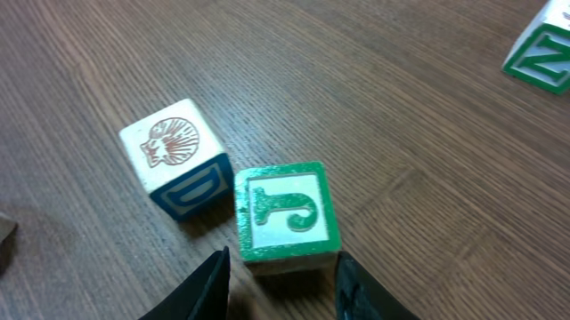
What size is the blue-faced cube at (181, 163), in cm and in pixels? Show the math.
Actual size ≈ 4.1 cm
Edges: (156, 112), (202, 205)
Size in the image = sqrt((202 - 156)^2 + (205 - 112)^2) = 104 px
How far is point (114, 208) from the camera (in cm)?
12.3
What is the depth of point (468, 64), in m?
0.163
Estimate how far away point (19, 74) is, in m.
0.164
